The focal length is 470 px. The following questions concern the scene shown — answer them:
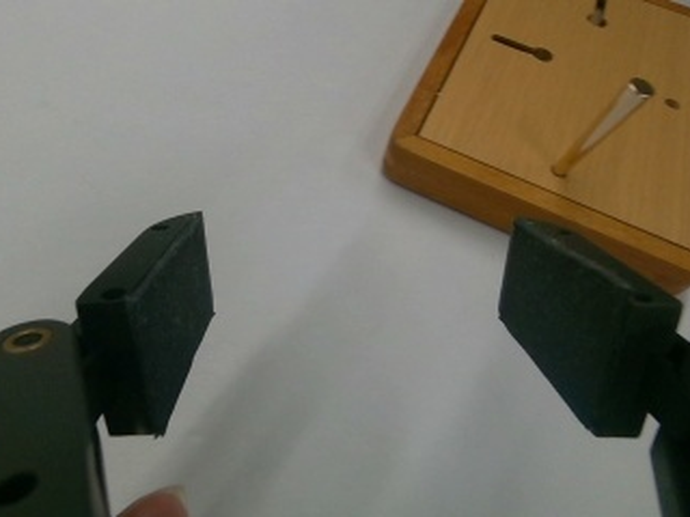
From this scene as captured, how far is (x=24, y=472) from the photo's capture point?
4.8 cm

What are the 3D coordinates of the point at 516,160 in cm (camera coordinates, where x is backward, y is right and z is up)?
(-17.4, 6.3, 3.6)

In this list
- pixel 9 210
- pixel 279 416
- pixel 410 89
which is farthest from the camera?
pixel 410 89

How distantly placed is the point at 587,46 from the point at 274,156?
15.2 centimetres

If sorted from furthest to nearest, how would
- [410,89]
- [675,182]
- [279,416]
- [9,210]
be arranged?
[410,89] > [675,182] > [9,210] > [279,416]

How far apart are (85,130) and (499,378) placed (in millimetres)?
177

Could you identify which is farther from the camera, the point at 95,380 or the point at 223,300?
the point at 223,300

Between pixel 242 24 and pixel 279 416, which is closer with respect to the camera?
pixel 279 416

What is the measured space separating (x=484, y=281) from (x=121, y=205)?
0.435 feet

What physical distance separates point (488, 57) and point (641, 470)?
0.16 meters

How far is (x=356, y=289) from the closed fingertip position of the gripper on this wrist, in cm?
5.6

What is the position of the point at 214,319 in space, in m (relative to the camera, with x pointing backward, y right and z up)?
(-0.147, -0.042, -0.020)

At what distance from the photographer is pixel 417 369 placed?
5.90 inches

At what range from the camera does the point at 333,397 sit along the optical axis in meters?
0.14

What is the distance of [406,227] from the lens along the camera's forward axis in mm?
178

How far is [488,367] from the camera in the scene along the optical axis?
0.504 feet

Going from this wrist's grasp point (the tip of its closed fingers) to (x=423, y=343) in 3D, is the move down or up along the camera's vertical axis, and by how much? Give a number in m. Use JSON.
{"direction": "down", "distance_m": 0.032}

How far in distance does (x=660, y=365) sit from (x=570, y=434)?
3.26 inches

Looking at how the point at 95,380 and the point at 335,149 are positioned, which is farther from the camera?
the point at 335,149

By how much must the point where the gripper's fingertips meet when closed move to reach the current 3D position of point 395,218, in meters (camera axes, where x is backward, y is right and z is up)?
(-0.071, 0.019, 0.011)

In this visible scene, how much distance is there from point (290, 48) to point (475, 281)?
13.9 centimetres

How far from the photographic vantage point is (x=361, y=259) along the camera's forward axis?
16.8 cm

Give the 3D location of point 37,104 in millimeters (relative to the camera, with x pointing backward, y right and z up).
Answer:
(-181, -123, 62)

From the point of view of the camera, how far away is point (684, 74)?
0.22 metres

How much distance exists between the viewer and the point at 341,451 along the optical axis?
0.439 ft

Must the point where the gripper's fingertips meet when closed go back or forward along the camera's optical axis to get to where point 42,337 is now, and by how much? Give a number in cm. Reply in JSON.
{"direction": "back", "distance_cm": 3.8}

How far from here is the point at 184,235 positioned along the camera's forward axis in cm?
9.2
